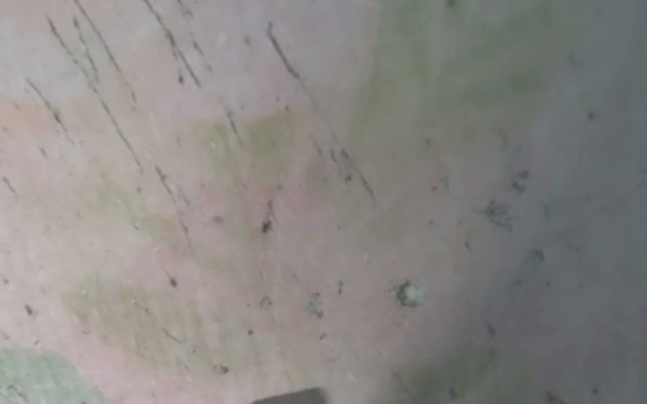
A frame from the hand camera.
How far back from the lens is the spot at <591, 330>?
1) 9.3 centimeters
2) 6.6 centimeters
-> 1
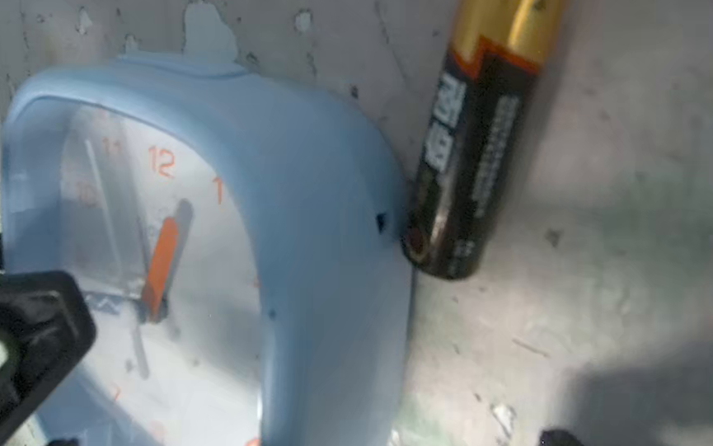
How far back from the lens is the spot at <11, 207>?
1) 12.6 centimeters
2) 7.5 centimeters
-> 1
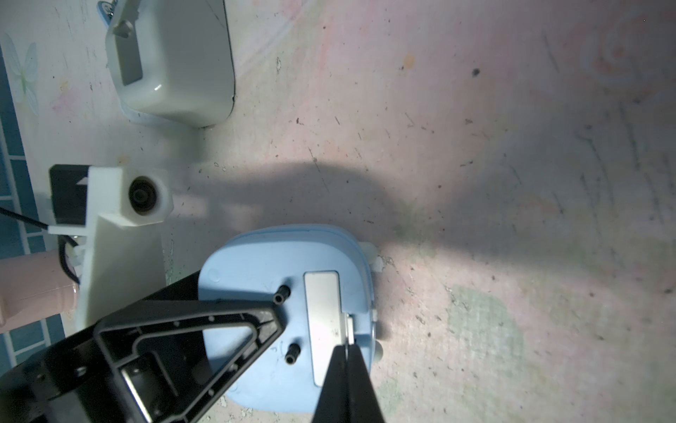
How far back from the lens is the long pale grey rectangular panel at <322, 311>?
1) 11.7 centimeters
2) 25.1 centimeters
-> 1
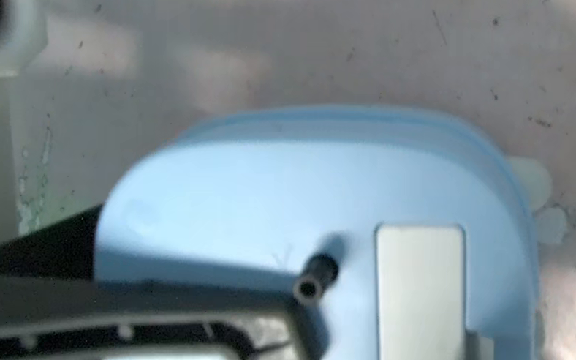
How far back from the lens is the light-blue rounded-square plastic alarm at <232, 204>?
1) 19.2 centimeters
2) 10.3 centimeters
3) 5.6 centimeters
-> 2
